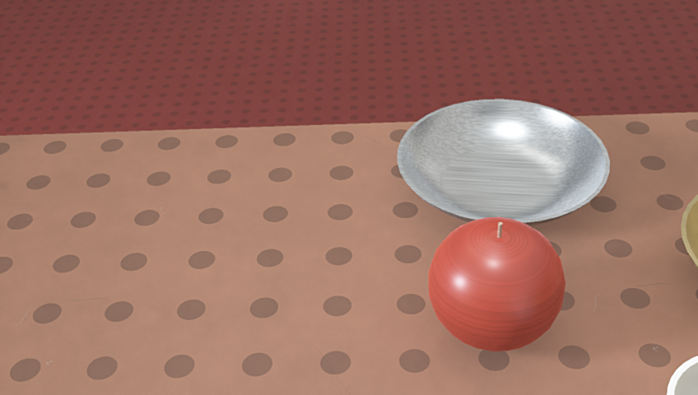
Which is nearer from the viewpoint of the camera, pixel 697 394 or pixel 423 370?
pixel 697 394

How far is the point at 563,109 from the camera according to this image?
76.29 inches

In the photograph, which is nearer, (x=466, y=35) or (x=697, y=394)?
(x=697, y=394)

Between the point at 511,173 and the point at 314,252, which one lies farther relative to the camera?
the point at 511,173

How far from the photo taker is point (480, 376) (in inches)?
21.14

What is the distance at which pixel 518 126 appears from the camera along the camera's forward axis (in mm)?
718

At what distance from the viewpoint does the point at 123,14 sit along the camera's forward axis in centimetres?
241.1

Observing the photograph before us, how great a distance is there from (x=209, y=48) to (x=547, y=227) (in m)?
1.720

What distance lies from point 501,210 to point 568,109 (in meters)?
1.354

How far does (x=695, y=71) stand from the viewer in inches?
80.19

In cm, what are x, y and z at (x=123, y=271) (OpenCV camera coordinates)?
(-16.1, 5.3, 62.6)

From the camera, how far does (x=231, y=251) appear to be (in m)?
0.638

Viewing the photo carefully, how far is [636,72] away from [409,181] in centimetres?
156.2

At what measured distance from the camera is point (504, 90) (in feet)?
6.596

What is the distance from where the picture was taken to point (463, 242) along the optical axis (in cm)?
52.4

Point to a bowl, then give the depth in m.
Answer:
(503, 161), 0.700 m

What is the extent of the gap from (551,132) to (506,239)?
21.5 cm

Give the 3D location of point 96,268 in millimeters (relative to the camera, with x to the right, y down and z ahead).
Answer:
(-181, 51, 631)
